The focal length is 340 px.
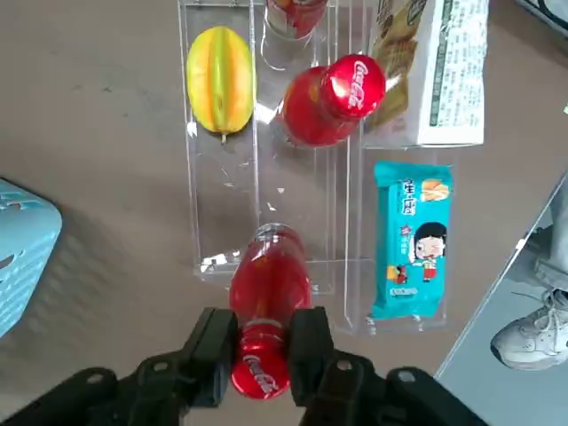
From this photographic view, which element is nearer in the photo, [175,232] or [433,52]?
[433,52]

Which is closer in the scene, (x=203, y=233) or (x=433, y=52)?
(x=433, y=52)

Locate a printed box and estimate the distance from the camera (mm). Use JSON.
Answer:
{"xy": [435, 71], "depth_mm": 168}

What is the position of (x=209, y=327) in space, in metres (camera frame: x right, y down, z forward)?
(-0.027, 0.039, 0.120)

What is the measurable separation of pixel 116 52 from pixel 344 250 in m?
0.352

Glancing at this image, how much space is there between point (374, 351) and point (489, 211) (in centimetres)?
24.5

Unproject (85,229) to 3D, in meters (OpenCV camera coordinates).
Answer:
(-0.239, 0.015, 0.405)

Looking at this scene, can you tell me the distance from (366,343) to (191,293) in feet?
0.806

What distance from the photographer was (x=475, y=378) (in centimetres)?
105.5

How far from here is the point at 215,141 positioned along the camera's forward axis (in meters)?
0.403

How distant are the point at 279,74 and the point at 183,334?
0.343 metres

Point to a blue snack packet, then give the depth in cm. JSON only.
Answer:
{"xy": [408, 239], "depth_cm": 24.7}

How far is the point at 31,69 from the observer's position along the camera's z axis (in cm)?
37.0

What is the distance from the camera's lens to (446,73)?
167 mm

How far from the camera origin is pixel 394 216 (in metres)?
0.243

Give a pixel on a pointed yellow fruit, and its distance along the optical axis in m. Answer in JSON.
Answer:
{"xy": [220, 78], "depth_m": 0.330}

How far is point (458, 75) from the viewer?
0.166 m

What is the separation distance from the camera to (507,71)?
42.5cm

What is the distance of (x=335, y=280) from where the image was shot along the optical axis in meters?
0.448

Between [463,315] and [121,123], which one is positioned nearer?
[121,123]

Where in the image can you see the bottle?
(269, 282)
